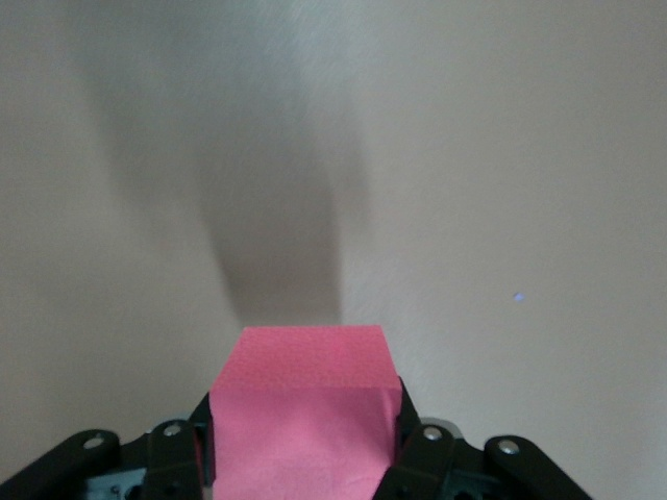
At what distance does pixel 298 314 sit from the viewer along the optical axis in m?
0.253

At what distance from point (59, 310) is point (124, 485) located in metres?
0.183

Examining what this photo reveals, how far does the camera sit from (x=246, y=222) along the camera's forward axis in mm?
242

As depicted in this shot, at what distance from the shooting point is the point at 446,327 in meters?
0.260

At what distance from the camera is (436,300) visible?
256 mm

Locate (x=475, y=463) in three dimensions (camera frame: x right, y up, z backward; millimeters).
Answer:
(37, -56, -108)

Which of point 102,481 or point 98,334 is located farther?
point 98,334

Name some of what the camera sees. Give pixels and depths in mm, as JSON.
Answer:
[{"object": "crimson block", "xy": [304, 396], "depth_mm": 124}]

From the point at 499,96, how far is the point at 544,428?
222 mm

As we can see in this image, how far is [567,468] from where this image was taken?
0.282m

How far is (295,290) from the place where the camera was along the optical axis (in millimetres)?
250

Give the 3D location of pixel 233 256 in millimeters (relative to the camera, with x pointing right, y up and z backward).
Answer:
(-62, -1, -245)

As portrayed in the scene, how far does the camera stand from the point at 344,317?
255 millimetres

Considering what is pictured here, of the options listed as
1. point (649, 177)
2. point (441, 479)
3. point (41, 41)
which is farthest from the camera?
point (649, 177)

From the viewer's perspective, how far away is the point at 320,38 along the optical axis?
0.227 meters

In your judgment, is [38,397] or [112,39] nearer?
[112,39]

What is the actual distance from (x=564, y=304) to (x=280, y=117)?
21.5 centimetres

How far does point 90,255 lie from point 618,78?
33.4cm
